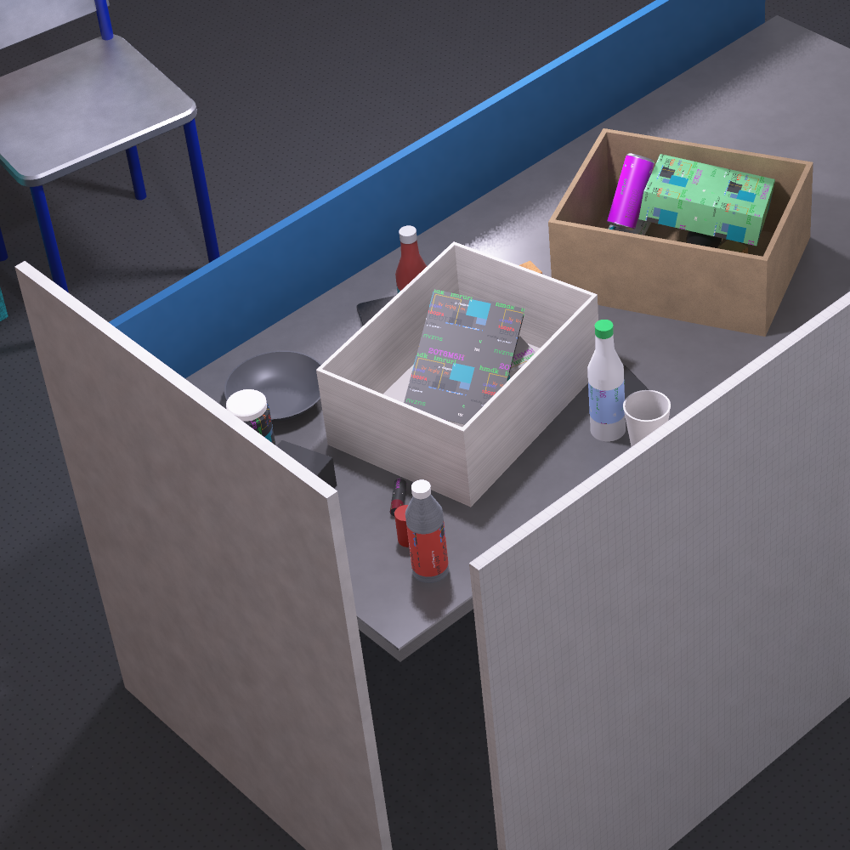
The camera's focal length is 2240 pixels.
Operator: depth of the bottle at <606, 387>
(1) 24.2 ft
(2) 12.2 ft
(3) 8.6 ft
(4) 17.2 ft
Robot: 2
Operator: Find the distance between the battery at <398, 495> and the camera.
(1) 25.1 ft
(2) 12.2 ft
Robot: 2
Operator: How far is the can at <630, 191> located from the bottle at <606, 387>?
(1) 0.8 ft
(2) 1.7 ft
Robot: 2
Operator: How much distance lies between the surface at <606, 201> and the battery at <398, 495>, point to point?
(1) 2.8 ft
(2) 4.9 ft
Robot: 1
